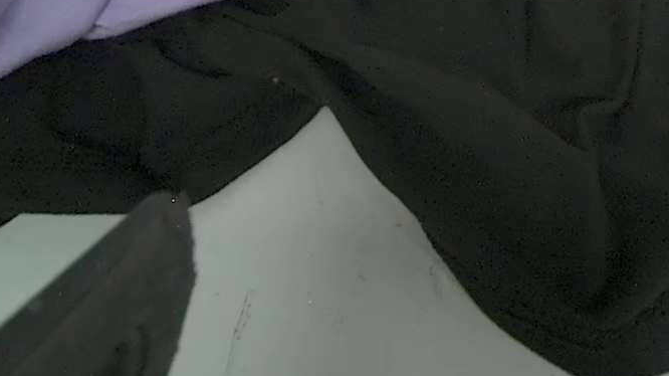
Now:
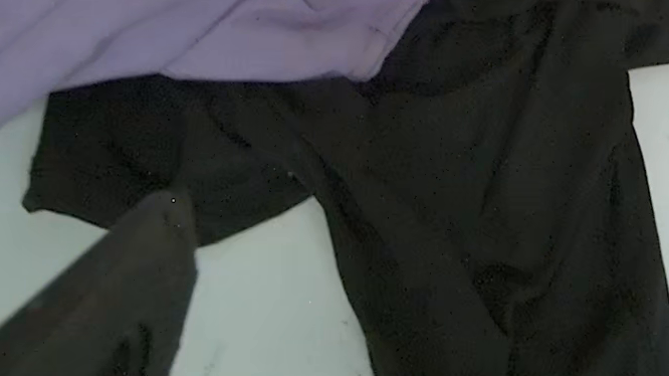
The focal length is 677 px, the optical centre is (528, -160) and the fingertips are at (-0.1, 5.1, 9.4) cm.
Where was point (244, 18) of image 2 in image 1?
out of view
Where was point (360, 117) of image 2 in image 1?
[348, 2]
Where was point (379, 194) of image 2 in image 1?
[397, 69]
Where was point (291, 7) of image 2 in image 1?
out of view
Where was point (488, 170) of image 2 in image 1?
[520, 9]
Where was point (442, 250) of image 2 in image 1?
[489, 102]
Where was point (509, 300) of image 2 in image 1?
[584, 121]
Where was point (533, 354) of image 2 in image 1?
[632, 165]
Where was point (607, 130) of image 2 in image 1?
out of view
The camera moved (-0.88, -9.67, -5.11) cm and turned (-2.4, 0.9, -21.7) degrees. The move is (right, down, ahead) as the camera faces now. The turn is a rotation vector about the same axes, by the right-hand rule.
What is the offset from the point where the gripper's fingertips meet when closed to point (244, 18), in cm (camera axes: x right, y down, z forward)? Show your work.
Match in image 1: out of view, so can't triangulate
Estimated depth ≈ 28.3 cm
Right of the camera ≈ -11.9 cm
Down from the camera ≈ 6.9 cm
From the fingertips = (right, down, depth) − fingertips = (-11.9, 6.9, 28.3) − (-0.1, 5.1, 9.4) = (-11.8, 1.8, 18.9) cm
Is that point where the fingertips would close? no
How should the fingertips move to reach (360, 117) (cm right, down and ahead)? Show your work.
Match in image 1: (348, 2)
Lens distortion: small
With the camera's turn undone = (348, 2) rotated by (2.4, -0.9, 21.7) degrees = (296, -106)
Shift in y = -106 − 117 = -223 px
Pixels from centre = -106 − (-160) = 54 px
Depth = (focal length × move down − pixels from centre × move ahead) ÷ shift = (677 × (-9.67) − 54 × (-5.11)) ÷ (-223) = (-6546.59 − (-275.94)) ÷ (-223) = -6270.65 ÷ (-223) = 28.1 cm
Right of the camera ≈ -7.0 cm
Down from the camera ≈ 10.7 cm
From the fingertips = (right, down, depth) − fingertips = (-7.0, 10.7, 28.1) − (-0.1, 5.1, 9.4) = (-6.9, 5.6, 18.7) cm
Is that point where the fingertips would close? no
